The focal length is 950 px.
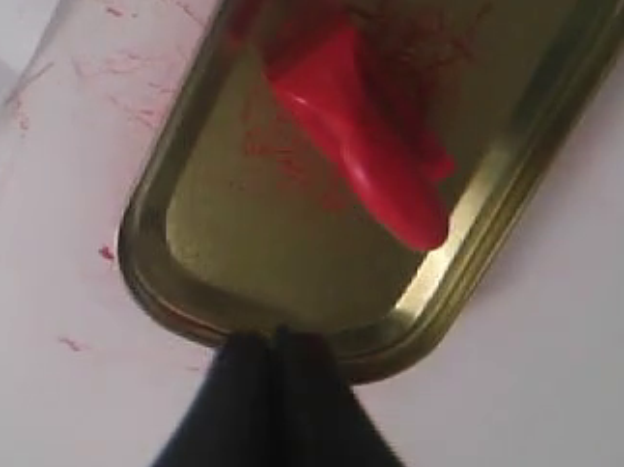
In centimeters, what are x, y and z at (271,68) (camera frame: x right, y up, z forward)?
(-0.9, 3.6, 20.5)

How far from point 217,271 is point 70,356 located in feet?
0.140

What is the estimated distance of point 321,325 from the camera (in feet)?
0.794

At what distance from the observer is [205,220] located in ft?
0.734

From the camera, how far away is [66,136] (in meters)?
0.210

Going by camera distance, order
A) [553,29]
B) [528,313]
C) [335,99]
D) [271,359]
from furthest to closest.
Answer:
[528,313]
[553,29]
[335,99]
[271,359]

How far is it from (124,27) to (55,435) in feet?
0.355

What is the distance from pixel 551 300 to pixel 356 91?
0.089 meters

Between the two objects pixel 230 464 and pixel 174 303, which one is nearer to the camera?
pixel 230 464

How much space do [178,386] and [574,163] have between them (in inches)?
4.43

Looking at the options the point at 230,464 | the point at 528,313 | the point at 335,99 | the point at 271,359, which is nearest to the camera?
the point at 230,464

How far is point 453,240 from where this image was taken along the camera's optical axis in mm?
236

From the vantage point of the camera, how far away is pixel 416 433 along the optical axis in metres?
0.262

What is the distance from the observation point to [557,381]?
0.261 m

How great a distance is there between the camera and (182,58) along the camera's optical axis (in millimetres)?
206

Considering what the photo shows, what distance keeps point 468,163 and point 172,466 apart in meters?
0.155

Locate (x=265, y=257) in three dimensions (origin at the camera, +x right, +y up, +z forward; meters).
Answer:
(-0.011, -0.006, 0.231)

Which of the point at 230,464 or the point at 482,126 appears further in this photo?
the point at 482,126

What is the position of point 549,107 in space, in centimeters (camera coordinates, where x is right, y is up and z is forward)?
(5.5, 2.9, 22.2)

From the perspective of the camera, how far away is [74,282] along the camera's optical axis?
0.227 meters

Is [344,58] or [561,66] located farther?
[561,66]

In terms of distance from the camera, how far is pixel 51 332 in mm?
232
